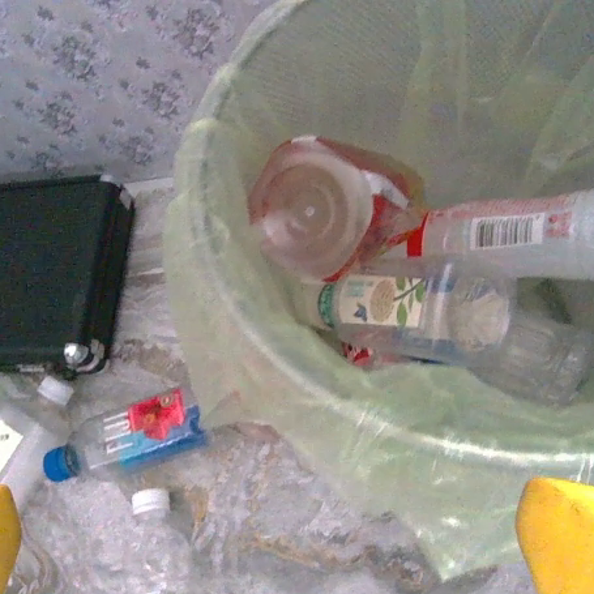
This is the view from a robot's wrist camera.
Q1. gripper left of the bagged bin seen at column 524, row 98?
a) Yes
b) No
A1. a

Q2. The blue cap seen at column 59, row 460 stays put; if you carried the bagged bin seen at column 524, row 98 there, would you move it right or left across the image?
a) right
b) left
A2. b

Q3. When the bagged bin seen at column 524, row 98 is moved to the blue cap seen at column 59, row 460, is the motion up or down in the image?
a) down
b) up
A3. a

